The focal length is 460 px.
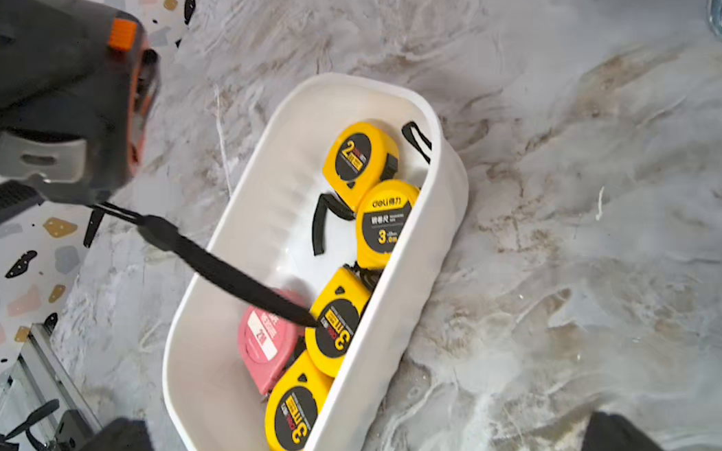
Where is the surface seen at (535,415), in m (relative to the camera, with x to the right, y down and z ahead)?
(0.090, 0.089, 0.247)

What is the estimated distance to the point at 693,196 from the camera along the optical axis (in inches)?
8.84

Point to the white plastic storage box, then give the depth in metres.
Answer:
(448, 194), 0.267 metres

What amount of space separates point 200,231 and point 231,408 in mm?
201

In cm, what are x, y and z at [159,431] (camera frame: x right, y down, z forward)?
(-17.9, 16.8, 43.6)

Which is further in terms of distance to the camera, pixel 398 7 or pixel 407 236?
pixel 398 7

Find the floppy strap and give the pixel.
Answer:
(220,270)

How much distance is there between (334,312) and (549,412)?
13.6 cm

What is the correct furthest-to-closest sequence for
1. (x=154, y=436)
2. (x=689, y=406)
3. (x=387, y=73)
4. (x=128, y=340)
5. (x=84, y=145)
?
(x=128, y=340) → (x=154, y=436) → (x=387, y=73) → (x=689, y=406) → (x=84, y=145)

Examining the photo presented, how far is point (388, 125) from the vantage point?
34.1 cm

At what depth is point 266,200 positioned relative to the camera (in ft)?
1.192

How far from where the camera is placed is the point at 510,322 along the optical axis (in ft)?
0.871

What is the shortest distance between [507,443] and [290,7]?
1.479 feet

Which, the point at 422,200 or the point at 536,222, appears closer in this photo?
the point at 422,200

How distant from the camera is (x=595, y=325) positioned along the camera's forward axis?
0.239 meters

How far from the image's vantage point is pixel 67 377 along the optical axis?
57.8 cm

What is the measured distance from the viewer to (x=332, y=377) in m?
0.299

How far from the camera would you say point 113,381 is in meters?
0.509
